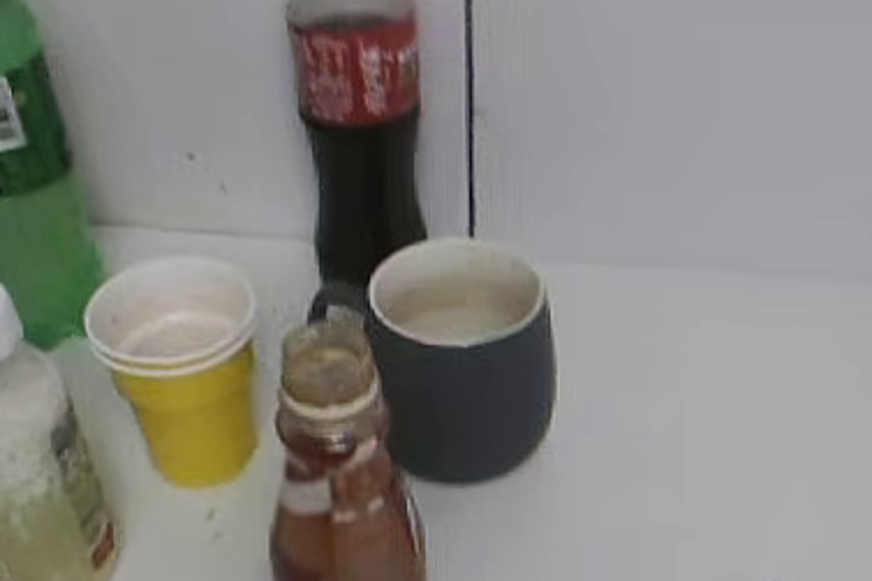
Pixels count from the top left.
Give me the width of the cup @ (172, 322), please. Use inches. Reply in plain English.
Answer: From the image, the width of the cup @ (172, 322) is estimated at 2.3 inches.
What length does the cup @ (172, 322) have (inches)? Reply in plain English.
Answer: Physically, the cup @ (172, 322) is about 3.9 inches in length.
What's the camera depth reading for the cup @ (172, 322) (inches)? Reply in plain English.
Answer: The estimated depth of the cup @ (172, 322) from the camera is 20.4 inches.
